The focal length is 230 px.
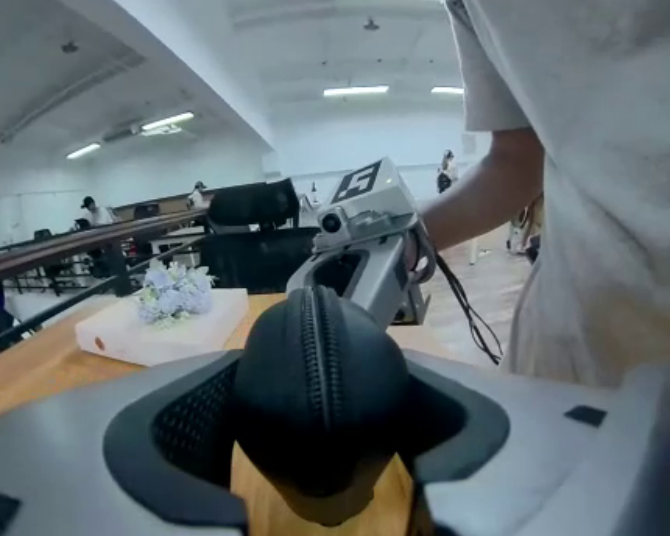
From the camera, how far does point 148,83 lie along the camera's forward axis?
88.00 inches

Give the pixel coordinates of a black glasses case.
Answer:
(315, 384)

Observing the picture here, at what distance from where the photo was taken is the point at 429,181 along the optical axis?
4.338 m

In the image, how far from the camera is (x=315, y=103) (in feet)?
13.048

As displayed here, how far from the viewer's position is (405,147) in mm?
4255

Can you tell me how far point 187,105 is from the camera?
3.152 metres

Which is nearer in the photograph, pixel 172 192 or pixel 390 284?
pixel 390 284

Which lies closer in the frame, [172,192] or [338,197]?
[338,197]

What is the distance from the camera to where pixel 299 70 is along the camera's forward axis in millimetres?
3178

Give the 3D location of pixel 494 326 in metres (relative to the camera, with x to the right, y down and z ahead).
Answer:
(1.181, 0.454, 1.605)

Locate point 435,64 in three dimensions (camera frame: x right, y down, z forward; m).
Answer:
(1.909, -3.529, 3.169)

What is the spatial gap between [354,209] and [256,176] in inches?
183.37

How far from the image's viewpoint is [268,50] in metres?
2.481

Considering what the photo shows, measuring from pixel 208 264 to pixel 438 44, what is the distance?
4438mm

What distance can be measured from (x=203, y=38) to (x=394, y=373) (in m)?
2.657

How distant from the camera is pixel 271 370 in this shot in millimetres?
81

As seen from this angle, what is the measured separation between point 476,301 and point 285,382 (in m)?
2.288

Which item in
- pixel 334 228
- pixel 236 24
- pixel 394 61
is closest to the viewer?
pixel 334 228
